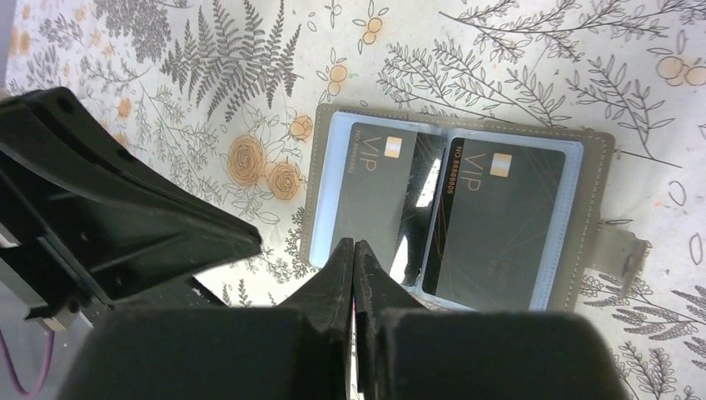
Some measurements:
(1) in camera coordinates (x right, y up, z backward), what is the position of the grey credit card marked VIP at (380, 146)? use centimeters.
Solution: 1.4, 3.2, -20.2
(2) where's the dark card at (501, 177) relative to the fingertips? xyz in centimeters, axes x right, y up, z backward
Solution: 7.2, 3.2, -2.8
